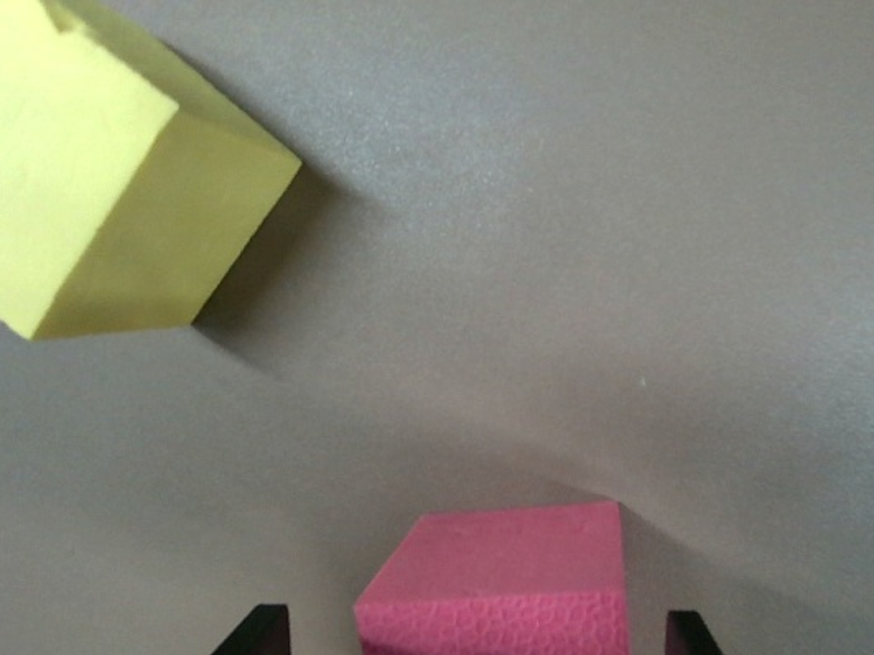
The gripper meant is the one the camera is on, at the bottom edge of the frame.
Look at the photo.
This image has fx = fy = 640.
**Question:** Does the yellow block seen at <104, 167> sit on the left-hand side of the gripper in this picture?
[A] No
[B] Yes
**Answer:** B

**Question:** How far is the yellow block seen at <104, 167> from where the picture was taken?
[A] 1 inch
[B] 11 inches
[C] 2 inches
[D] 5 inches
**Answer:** D

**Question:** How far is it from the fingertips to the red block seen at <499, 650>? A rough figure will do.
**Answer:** 1 inch

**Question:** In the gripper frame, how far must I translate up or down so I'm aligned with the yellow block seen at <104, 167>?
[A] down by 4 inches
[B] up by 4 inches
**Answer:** B

